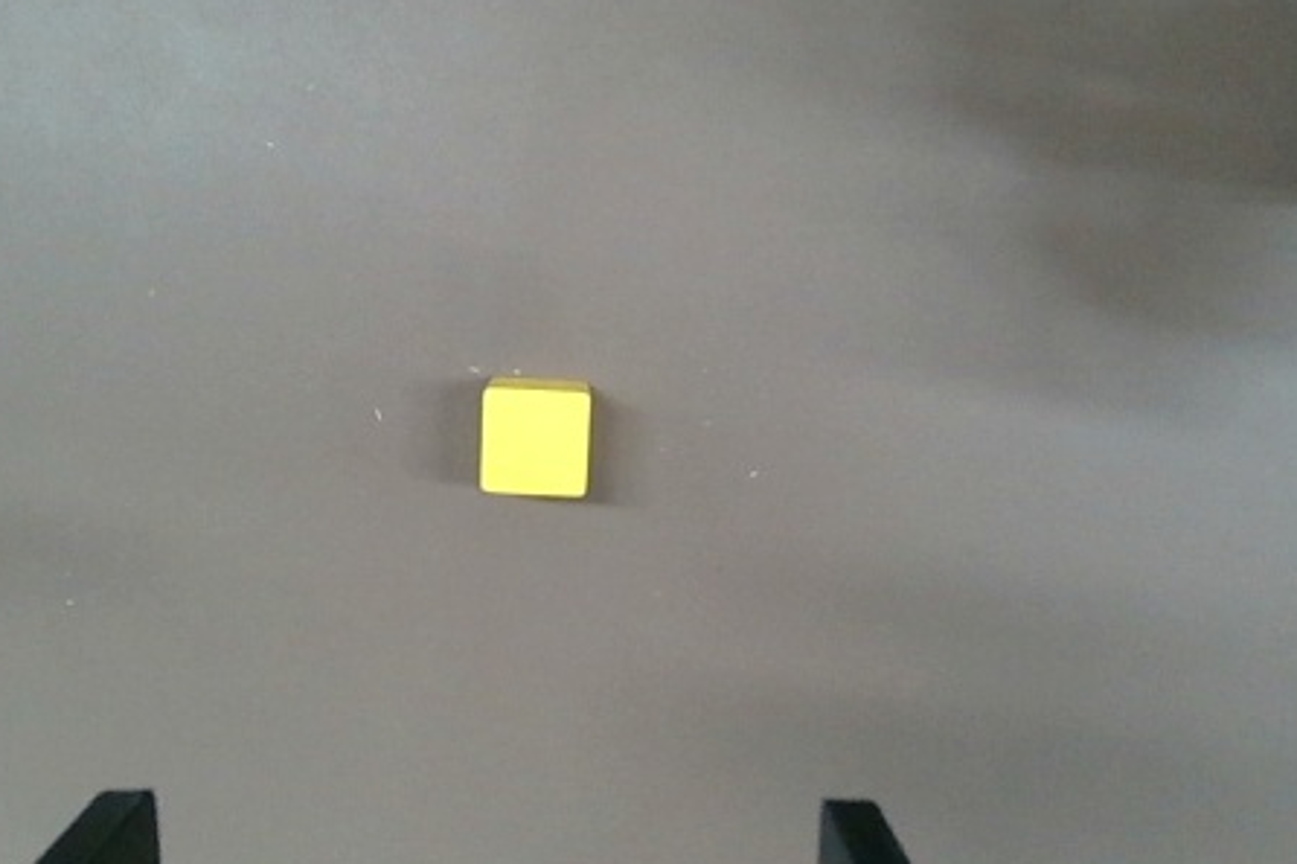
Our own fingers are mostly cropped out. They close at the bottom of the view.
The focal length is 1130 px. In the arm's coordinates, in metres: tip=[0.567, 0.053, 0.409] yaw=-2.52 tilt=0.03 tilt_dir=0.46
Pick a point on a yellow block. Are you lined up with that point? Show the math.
Yellow block: at (539, 420)
Where the gripper would land: (564, 457)
Offset right in the image: about -0.012 m
Offset up in the image: about 0.018 m
Image right, in the arm's axes = (cos(yaw), sin(yaw)) = (cos(-2.52), sin(-2.52)) = (-0.813, -0.582)
Image up, in the arm's axes = (-sin(yaw), cos(yaw)) = (0.582, -0.813)
Move = offset right * image right + offset up * image up = -0.012 * (-0.813, -0.582) + 0.018 * (0.582, -0.813) = (0.020, -0.008) m
Target = tip + move = (0.567, 0.053) + (0.020, -0.008) = (0.587, 0.045) m
Length of the move = sqrt(0.020^2 + (-0.008)^2) = 0.022 m
Lined up (within 0.02 m)? 0.022 >= 0.02, so no
